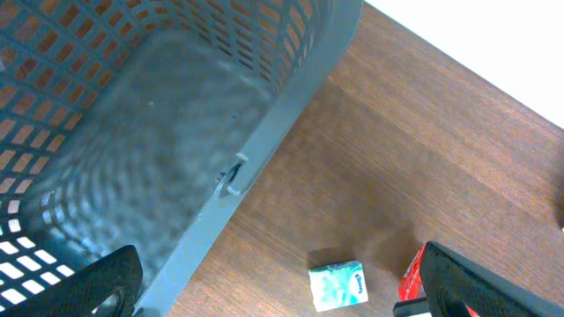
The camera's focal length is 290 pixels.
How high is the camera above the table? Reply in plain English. The camera is 440mm above the table.
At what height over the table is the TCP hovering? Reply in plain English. The fingertips are 342mm off the table.
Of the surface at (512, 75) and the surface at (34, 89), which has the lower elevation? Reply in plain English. The one that's lower is the surface at (512, 75).
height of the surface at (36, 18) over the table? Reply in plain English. Measured up from the table, the surface at (36, 18) is at 172mm.
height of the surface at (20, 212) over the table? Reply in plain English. The surface at (20, 212) is 50mm above the table.
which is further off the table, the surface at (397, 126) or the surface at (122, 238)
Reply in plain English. The one that's higher is the surface at (122, 238).
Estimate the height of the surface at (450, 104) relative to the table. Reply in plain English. Measured up from the table, the surface at (450, 104) is at 0mm.
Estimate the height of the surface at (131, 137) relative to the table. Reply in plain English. Relative to the table, the height of the surface at (131, 137) is 34mm.
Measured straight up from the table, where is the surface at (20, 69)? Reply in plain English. Measured up from the table, the surface at (20, 69) is at 154mm.
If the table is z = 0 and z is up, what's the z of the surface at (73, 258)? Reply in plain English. Relative to the table, the height of the surface at (73, 258) is 33mm.
